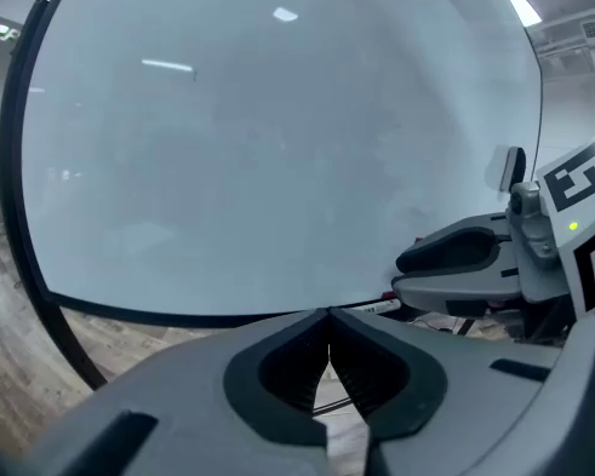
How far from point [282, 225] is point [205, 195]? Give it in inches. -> 2.8 in
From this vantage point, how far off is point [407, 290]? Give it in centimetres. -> 13.3 cm
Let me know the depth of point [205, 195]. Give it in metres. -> 0.141 m
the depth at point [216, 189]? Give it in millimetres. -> 142 mm
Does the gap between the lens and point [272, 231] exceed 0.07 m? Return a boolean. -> true
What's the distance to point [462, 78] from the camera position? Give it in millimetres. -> 140 mm
